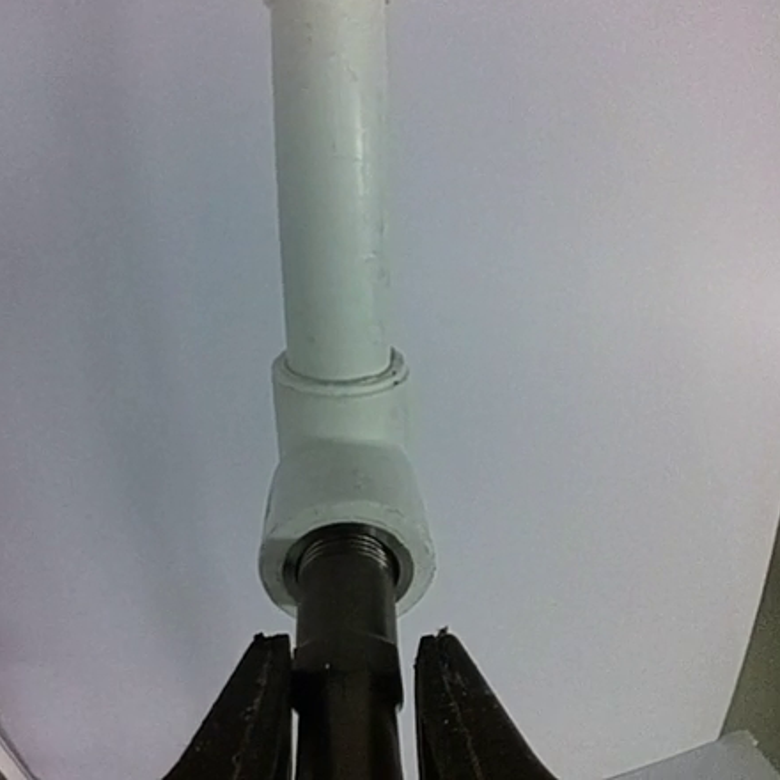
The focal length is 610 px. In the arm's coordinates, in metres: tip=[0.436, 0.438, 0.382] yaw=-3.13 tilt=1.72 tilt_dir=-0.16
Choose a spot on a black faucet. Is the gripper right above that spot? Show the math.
Black faucet: pixel (344, 647)
Where the gripper would land: (365, 660)
Gap right in the image ≈ -0.001 m
Gap up in the image ≈ -0.004 m
Image right, in the arm's axes = (cos(yaw), sin(yaw)) = (cos(-3.13), sin(-3.13)) = (-1.000, -0.012)
Image up, in the arm's axes = (-sin(yaw), cos(yaw)) = (0.012, -1.000)
Move = gap right × image right + gap up × image up = -0.001 × (-1.000, -0.012) + (-0.004) × (0.012, -1.000) = (0.001, 0.004) m
Goal = tip + move = (0.436, 0.438) + (0.001, 0.004) = (0.437, 0.442) m
Length of the move = √(0.001² + 0.004²) = 0.004 m
Lined up (within 0.02 m)? 0.004 < 0.02, so yes
